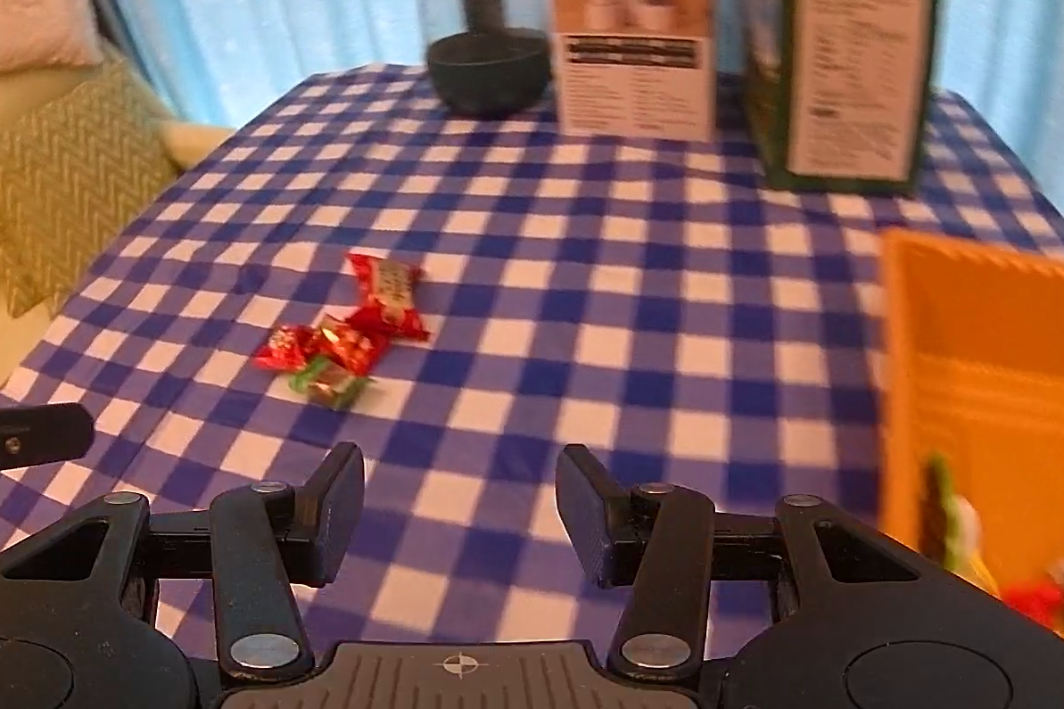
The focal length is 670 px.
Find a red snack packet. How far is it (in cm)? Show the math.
Pixel: (389, 283)
Opposite edges: (388, 259), (388, 335)
Size in the image = 335 - 259 = 76 px
Real size: about 4.6 cm
Distance from the camera = focal length * real size / size in the image = 670 * 4.6 / 76 = 40.6 cm
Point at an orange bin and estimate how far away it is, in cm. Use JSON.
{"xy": [1028, 367], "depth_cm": 27.7}
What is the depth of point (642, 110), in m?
0.533
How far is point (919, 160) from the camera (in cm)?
40.3
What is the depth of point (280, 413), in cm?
36.2
